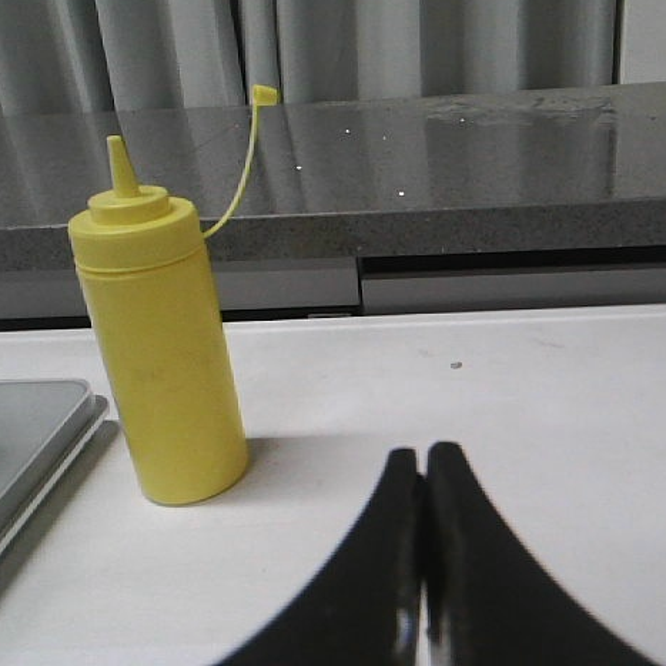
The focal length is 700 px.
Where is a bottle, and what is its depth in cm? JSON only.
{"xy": [144, 273], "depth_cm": 33.8}
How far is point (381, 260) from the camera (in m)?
0.616
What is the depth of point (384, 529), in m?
0.085
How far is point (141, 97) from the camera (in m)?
1.162
